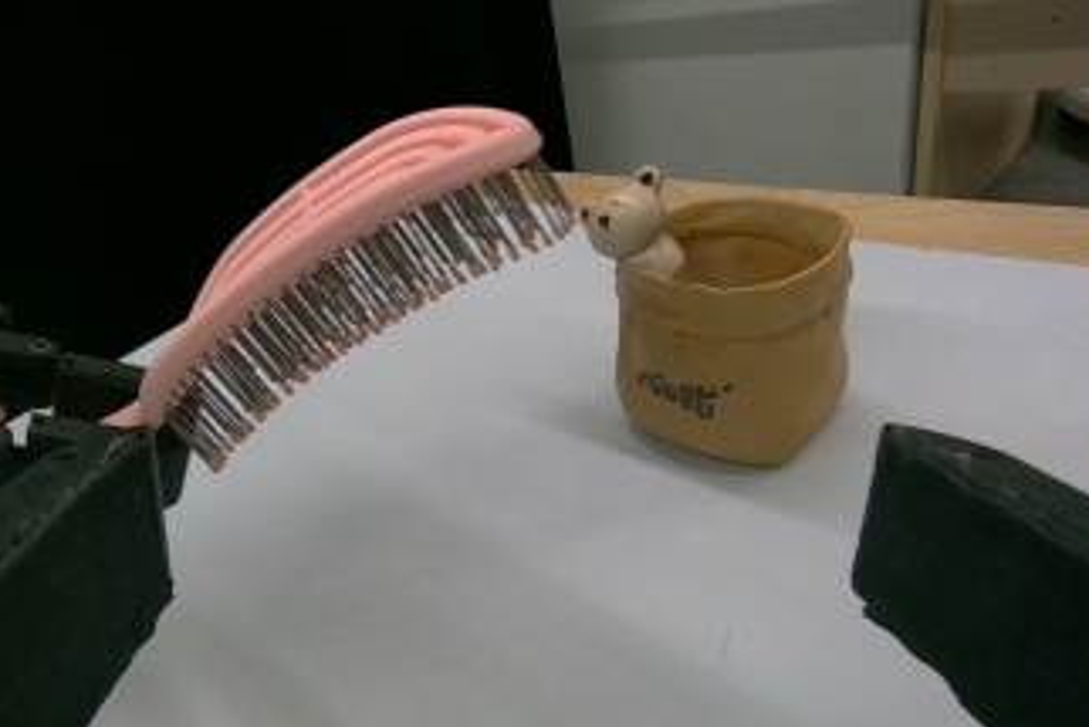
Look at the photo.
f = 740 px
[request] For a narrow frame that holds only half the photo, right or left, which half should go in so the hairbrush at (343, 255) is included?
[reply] left
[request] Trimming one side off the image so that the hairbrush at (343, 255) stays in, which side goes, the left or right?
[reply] right
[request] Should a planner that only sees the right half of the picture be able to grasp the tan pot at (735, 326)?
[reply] yes
